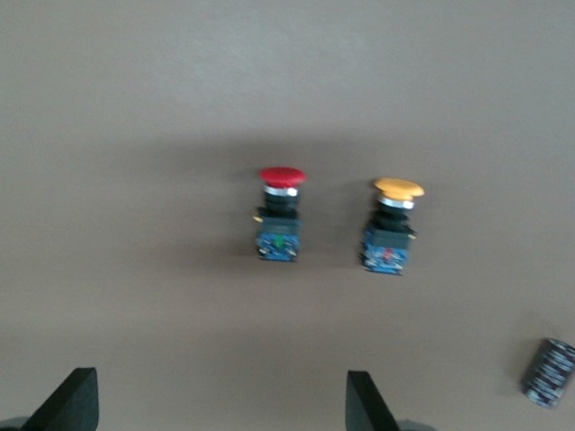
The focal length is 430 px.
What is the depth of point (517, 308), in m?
0.414
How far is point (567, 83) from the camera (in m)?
0.353
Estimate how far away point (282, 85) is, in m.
0.357
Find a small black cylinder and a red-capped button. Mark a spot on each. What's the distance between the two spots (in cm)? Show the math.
Small black cylinder: at (551, 373), depth ≈ 40.9 cm
Red-capped button: at (279, 217), depth ≈ 36.2 cm
Difference across the image ≈ 30.5 cm
Depth difference = 40.9 - 36.2 = 4.7 cm
Distance = √(difference across the image² + depth difference²) = √(30.5² + 4.7²) = 30.9 cm
